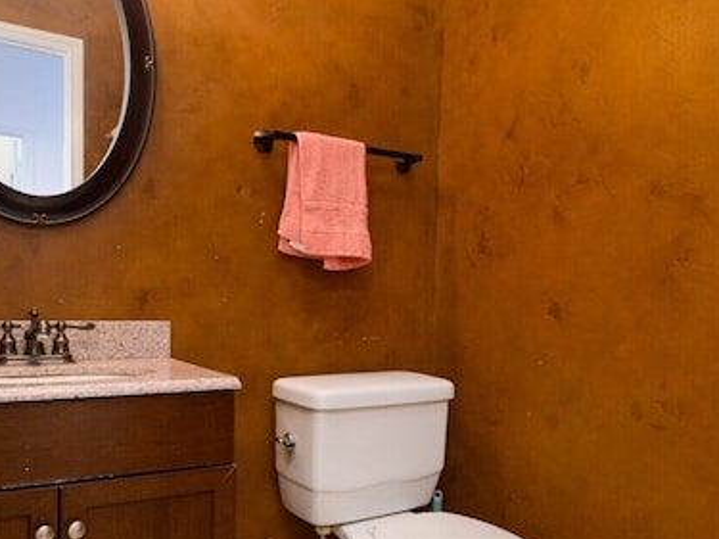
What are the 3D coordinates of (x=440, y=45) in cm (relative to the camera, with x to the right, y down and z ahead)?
(27, -74, 215)

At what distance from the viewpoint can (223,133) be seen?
177cm

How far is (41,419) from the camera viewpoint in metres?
1.14

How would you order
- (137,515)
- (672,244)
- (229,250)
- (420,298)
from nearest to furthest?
(137,515)
(672,244)
(229,250)
(420,298)

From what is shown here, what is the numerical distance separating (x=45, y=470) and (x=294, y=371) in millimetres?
817

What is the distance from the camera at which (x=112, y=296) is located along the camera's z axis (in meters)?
1.61

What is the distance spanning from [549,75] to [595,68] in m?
0.15

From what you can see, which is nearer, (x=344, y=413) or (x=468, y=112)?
(x=344, y=413)

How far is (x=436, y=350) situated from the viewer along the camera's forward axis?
84.0 inches

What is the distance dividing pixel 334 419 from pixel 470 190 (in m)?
0.83

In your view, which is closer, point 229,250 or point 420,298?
point 229,250

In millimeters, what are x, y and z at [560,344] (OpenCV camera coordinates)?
(527, 196, 1694)

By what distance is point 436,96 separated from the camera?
215 centimetres

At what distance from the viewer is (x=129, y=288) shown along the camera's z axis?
5.37 feet

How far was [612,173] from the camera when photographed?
5.16ft

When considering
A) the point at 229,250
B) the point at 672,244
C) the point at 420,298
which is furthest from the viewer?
the point at 420,298

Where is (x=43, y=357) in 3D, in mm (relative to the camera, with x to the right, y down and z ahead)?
(-716, 200, 1460)

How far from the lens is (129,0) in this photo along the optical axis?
63.8 inches

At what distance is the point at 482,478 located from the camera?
1.92 meters

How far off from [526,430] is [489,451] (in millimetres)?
165

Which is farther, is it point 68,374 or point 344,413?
point 344,413

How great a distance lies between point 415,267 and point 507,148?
0.48 m

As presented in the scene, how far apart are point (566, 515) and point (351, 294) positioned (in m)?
0.85
